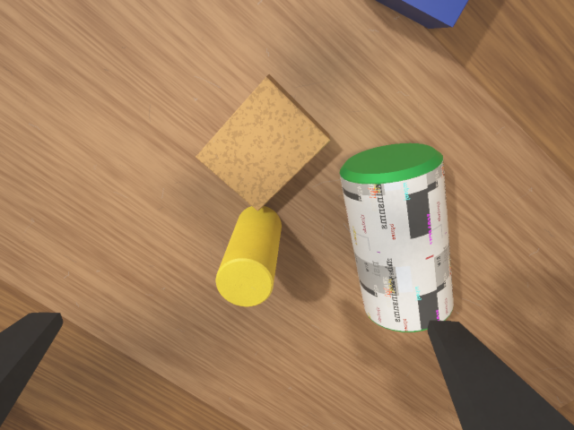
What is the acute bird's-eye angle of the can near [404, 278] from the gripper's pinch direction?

76 degrees

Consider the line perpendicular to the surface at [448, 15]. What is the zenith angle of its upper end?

0 degrees

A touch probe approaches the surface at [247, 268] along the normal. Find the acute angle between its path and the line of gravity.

0 degrees

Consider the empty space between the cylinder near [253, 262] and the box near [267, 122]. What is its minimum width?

0.004 m

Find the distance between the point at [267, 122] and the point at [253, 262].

0.095 m

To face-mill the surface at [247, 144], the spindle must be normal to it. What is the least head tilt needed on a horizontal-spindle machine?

90 degrees

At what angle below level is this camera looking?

65 degrees

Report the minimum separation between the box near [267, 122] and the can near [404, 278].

0.018 m

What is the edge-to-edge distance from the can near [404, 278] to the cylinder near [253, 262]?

0.052 m

